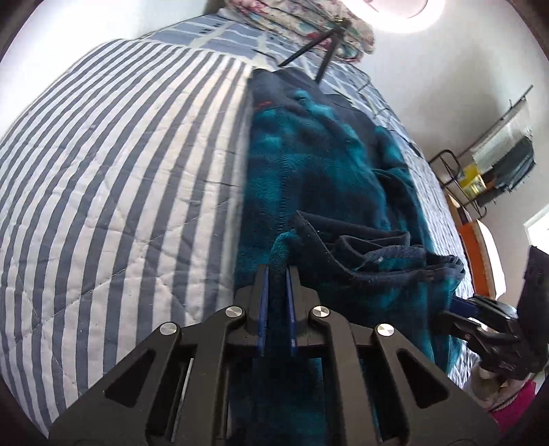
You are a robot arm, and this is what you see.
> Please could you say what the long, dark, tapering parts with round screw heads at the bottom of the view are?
Gripper fingers
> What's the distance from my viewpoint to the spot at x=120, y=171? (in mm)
145
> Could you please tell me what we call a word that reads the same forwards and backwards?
A palindrome
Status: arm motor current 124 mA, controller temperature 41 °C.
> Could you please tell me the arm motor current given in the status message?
The arm motor current is 124 mA.
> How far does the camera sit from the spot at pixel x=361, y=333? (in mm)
68
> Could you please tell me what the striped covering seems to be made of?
Woven fabric
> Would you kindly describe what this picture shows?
A dark blue and teal garment lies crumpled on a striped cloth, with black gripper fingers in front of it and part of another robotic gripper at the right.
